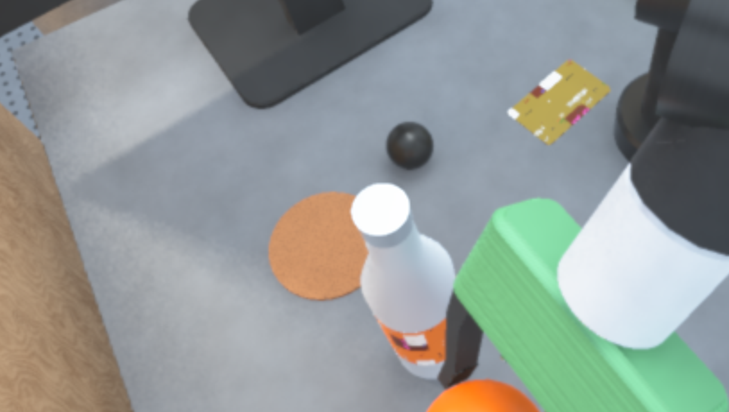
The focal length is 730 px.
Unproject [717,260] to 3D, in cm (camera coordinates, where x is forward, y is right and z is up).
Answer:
(25.0, 12.8, -2.0)

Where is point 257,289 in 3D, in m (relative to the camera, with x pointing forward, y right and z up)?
(0.640, -0.090, -0.071)

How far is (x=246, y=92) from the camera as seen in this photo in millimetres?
733

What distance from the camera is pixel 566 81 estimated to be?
2.218 feet

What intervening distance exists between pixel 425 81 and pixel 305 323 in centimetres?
26.1

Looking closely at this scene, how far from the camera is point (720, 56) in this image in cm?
20.6

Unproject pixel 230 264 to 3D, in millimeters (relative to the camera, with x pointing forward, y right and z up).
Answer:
(657, -115, -51)

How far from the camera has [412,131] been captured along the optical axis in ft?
2.080

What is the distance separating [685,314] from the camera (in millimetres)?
276

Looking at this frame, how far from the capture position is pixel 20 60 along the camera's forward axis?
82.6 cm

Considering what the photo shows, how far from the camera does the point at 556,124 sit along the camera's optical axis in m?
0.656

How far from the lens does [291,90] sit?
72.5cm

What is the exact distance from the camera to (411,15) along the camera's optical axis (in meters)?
0.740
